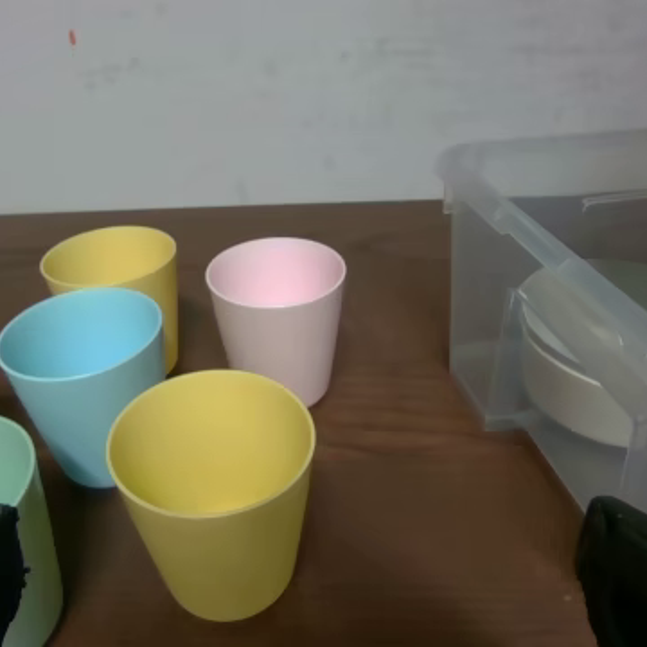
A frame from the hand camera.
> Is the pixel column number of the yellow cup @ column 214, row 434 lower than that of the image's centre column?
yes
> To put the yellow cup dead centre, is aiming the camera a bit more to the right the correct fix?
no
